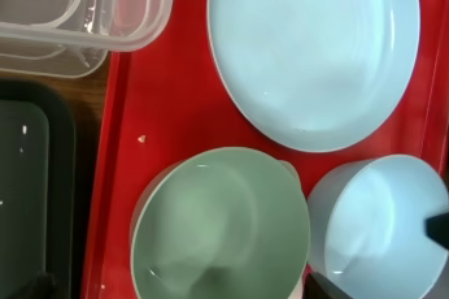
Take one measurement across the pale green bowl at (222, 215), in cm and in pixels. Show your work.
True size ≈ 11.5 cm
Edges: (131, 246), (308, 246)
Apparent size = 308 - 131 = 177 px
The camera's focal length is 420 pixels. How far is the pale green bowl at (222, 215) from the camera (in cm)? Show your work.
Distance = focal length * true size / apparent size = 420 * 11.5 / 177 = 27.3 cm
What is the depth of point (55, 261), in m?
0.25
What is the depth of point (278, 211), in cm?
29.0
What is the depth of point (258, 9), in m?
0.29
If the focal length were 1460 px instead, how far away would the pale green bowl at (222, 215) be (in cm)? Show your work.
Distance = focal length * true size / apparent size = 1460 * 11.5 / 177 = 94.9 cm
